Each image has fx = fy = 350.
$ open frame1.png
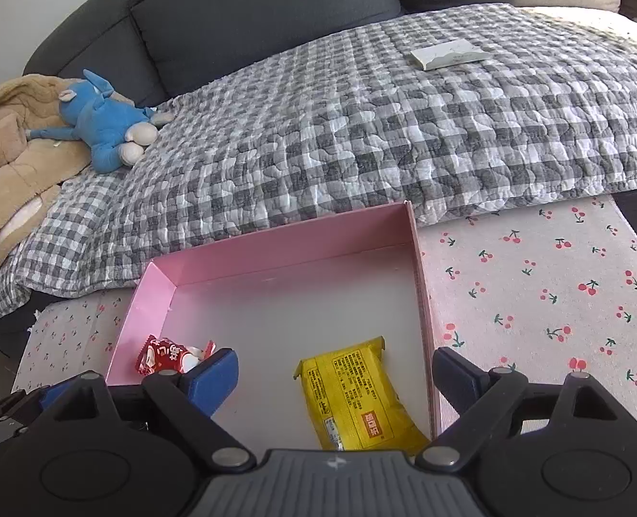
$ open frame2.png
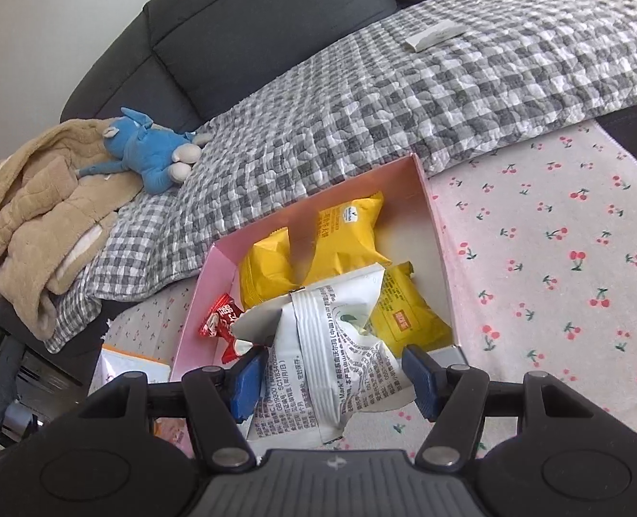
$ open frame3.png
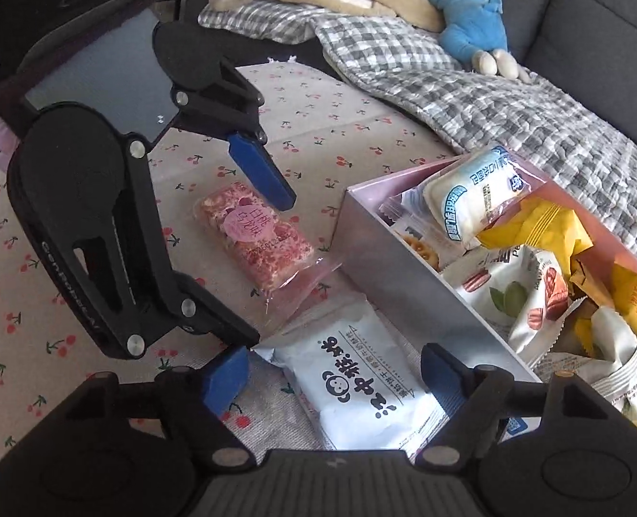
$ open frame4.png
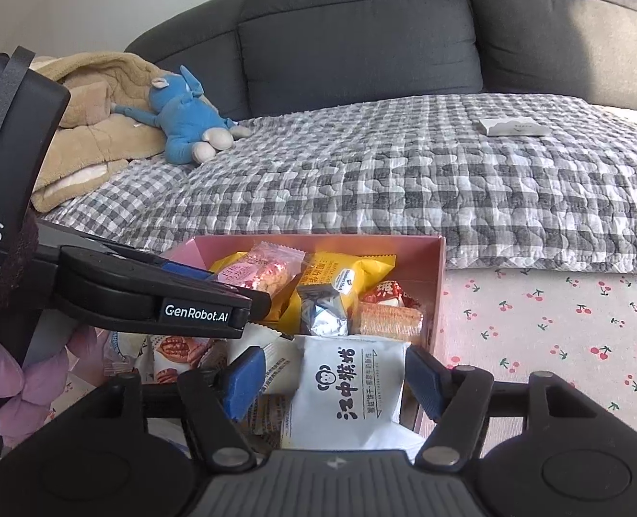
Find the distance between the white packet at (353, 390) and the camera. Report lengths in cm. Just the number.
14
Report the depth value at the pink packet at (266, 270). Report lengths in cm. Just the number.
25
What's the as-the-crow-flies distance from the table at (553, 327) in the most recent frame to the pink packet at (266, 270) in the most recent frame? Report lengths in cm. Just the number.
21
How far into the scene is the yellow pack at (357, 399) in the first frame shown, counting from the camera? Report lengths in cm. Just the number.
19
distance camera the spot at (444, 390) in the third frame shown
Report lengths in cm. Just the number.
11
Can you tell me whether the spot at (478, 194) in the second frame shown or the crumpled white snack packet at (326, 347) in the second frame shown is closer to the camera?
crumpled white snack packet at (326, 347) in the second frame shown
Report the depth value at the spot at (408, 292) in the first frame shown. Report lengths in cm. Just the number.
26
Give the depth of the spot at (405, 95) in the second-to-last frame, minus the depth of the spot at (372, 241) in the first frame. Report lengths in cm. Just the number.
7
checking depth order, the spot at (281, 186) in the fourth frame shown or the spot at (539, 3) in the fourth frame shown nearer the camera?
spot at (281, 186) in the fourth frame shown
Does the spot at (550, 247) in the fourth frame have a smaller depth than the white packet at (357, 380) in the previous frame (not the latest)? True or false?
False
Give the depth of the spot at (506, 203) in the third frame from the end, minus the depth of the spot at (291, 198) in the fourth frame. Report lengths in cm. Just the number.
-11
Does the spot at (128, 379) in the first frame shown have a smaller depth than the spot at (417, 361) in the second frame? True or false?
False
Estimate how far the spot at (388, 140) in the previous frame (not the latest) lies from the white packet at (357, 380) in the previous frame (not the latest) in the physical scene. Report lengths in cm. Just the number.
26
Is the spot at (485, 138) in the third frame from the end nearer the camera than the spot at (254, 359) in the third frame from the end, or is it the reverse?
spot at (254, 359) in the third frame from the end
